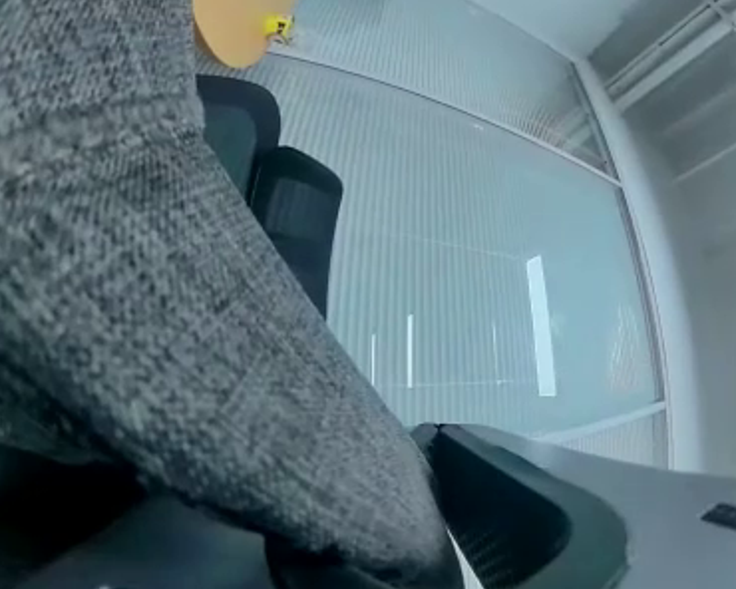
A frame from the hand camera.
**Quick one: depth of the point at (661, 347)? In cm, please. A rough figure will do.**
About 90 centimetres.

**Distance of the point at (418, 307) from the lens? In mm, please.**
About 724 millimetres.

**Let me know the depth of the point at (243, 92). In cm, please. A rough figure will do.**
About 40 centimetres.

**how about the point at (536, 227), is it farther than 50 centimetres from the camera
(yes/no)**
Yes.

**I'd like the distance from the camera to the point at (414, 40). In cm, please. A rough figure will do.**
About 96 centimetres.

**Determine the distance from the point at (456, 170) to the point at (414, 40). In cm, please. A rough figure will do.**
About 65 centimetres.

